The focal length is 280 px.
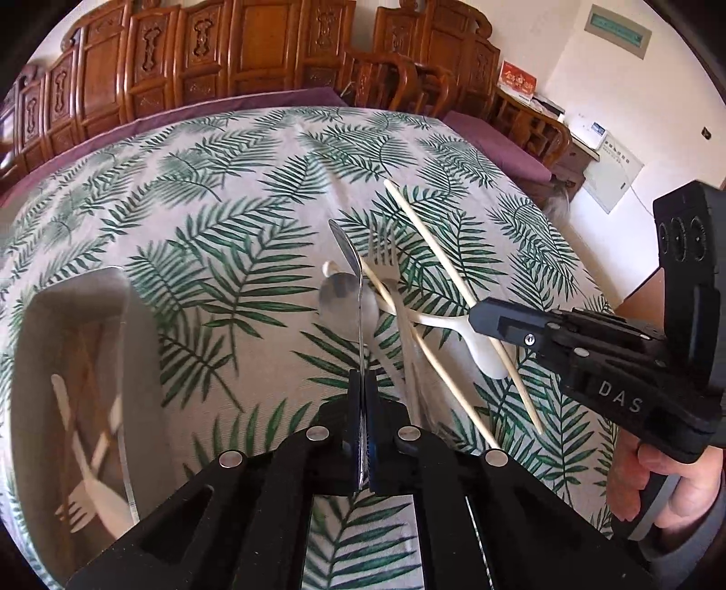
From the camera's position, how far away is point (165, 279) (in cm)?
18.5

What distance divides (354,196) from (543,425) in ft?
0.950

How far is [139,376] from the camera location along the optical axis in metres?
0.116

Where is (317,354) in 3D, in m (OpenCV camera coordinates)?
(-0.030, 0.030, 0.183)

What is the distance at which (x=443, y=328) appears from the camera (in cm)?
21.5

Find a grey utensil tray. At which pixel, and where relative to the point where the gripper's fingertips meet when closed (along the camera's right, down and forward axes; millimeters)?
(123,318), offset (-129, -30, -21)

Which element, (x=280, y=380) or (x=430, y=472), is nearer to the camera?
(x=430, y=472)

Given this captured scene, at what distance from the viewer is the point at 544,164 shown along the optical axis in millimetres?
934

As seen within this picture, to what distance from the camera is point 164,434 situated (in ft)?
0.421

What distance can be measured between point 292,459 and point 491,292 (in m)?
0.238

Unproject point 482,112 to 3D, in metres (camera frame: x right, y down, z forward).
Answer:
(0.635, -1.041, 1.106)

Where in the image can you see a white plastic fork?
[86, 499]

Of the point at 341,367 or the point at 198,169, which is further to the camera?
the point at 198,169

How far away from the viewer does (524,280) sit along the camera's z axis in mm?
272

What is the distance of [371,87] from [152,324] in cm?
87.7

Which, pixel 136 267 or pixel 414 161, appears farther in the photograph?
pixel 414 161

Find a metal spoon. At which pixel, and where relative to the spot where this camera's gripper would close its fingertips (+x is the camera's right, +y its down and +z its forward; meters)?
[352,263], offset (-0.008, -0.072, 0.099)

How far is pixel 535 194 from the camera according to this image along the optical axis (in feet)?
3.034

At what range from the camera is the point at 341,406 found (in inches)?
3.85

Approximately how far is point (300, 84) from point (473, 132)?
2.319 feet
